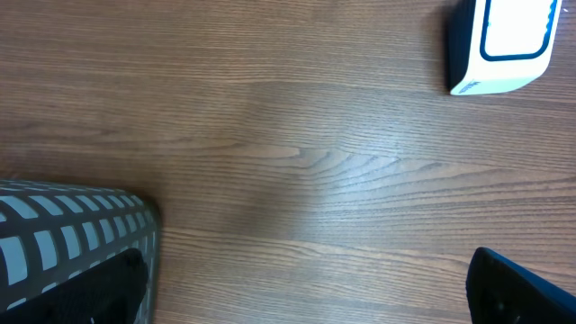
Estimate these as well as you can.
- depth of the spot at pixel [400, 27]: 38.7 cm.
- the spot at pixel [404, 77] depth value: 38.6 cm.
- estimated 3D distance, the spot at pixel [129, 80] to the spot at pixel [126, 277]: 39.2 cm.
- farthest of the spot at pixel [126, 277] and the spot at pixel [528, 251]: The spot at pixel [528, 251].
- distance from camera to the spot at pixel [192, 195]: 39.3 cm.
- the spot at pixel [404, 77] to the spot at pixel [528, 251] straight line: 27.7 cm.
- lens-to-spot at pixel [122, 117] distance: 39.8 cm.
